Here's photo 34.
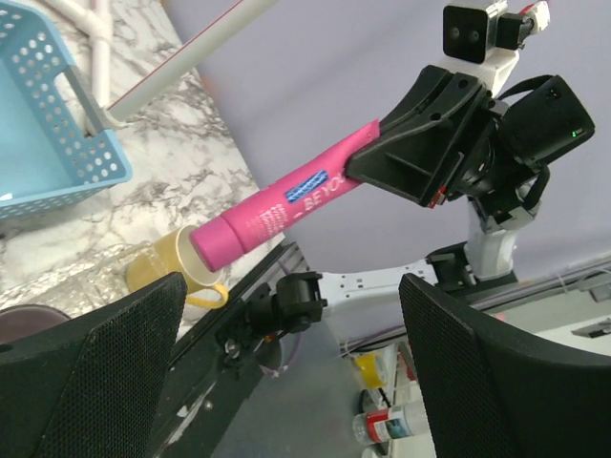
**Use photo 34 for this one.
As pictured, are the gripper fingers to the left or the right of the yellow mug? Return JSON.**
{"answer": "right"}

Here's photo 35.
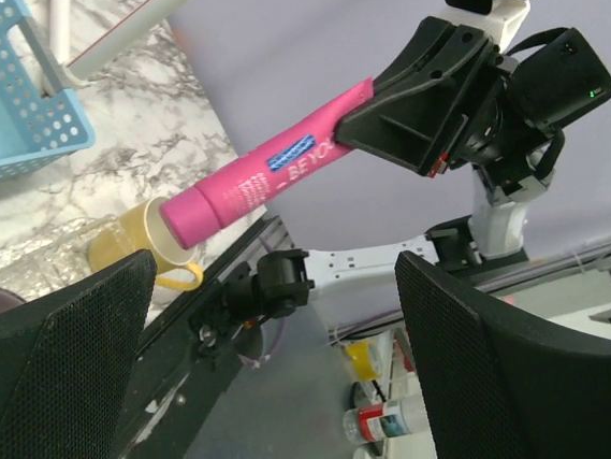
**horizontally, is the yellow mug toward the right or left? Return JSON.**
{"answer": "left"}

